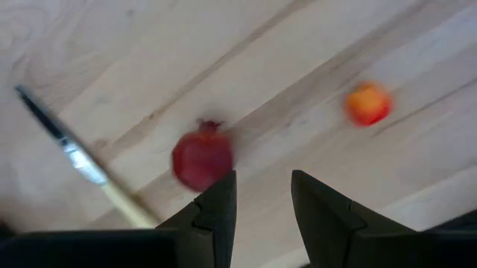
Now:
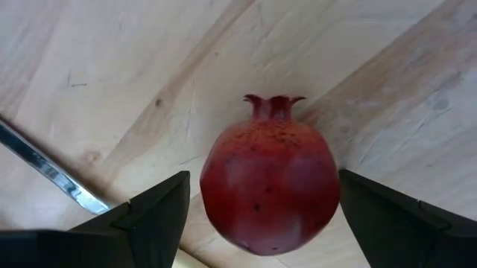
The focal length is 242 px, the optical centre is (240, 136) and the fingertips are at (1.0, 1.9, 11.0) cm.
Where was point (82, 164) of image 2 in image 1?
[94, 148]
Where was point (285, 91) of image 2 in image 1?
[217, 118]
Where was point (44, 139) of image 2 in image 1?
[74, 130]
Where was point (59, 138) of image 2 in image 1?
[84, 130]
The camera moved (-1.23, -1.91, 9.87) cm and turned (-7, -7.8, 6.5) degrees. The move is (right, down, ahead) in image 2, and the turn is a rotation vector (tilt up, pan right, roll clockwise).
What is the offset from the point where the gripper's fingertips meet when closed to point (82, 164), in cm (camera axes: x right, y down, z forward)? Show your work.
Match in image 1: (94, 148)
Lens distortion: small
With the camera's turn undone = (94, 148) rotated by (7, 7.8, -6.5) degrees = (136, 132)
Shift in x = 136 − 82 = 54 px
Pixels from centre = 136 − 240 = -104 px
Depth = (focal length × move right − pixels from centre × move ahead) ÷ shift = (242 × (-1.23) − (-104) × 9.87) ÷ 54 = (-297.66 − (-1026.48)) ÷ 54 = 728.82 ÷ 54 = 13.5 cm
Right of the camera = (x − centre x) × depth ÷ focal length = (82 − 240) × 13.5 ÷ 242 = -8.8 cm
Down from the camera = (y − centre y) × depth ÷ focal length = (164 − 136) × 13.5 ÷ 242 = 1.6 cm
Offset = (right, down, depth) − fingertips = (-8.8, 1.6, 13.5) − (1.0, 1.9, 11.0) = (-9.8, -0.3, 2.5) cm
Between the fingers? no
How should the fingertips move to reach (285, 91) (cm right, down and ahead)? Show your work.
Match in image 1: (217, 118)
Lens distortion: small
With the camera's turn undone = (217, 118) rotated by (7, 7.8, -6.5) degrees = (246, 89)
Shift in x = 246 − 285 = -39 px
Pixels from centre = 246 − 240 = 6 px
Depth = (focal length × move right − pixels from centre × move ahead) ÷ shift = (242 × (-1.23) − 6 × 9.87) ÷ (-39) = (-297.66 − 59.22) ÷ (-39) = -356.88 ÷ (-39) = 9.2 cm
Right of the camera = (x − centre x) × depth ÷ focal length = (285 − 240) × 9.2 ÷ 242 = 1.7 cm
Down from the camera = (y − centre y) × depth ÷ focal length = (91 − 136) × 9.2 ÷ 242 = -1.7 cm
Offset = (right, down, depth) − fingertips = (1.7, -1.7, 9.2) − (1.0, 1.9, 11.0) = (0.7, -3.6, -1.8) cm
Between the fingers? no
